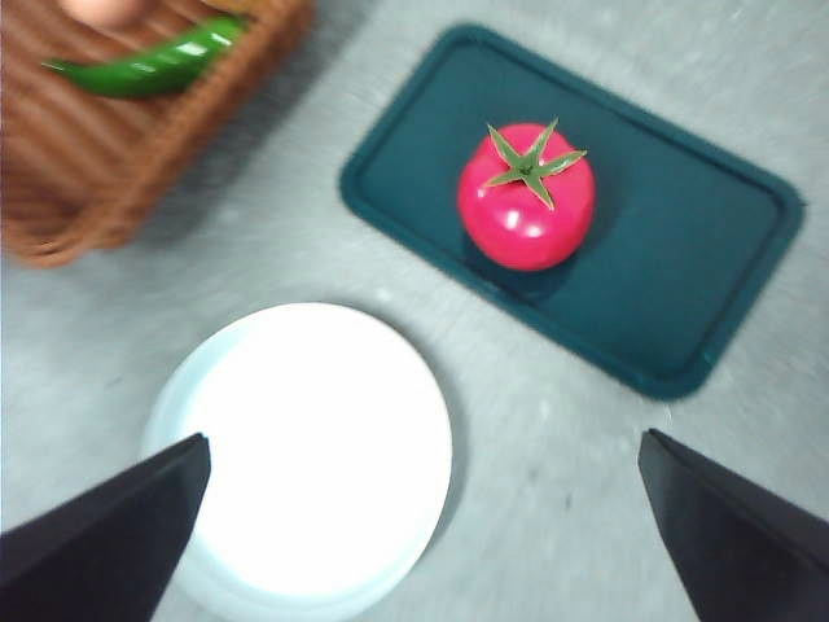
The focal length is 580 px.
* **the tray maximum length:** 26.9 cm
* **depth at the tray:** 36.1 cm
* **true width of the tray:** 16.3 cm
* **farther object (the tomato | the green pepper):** The green pepper
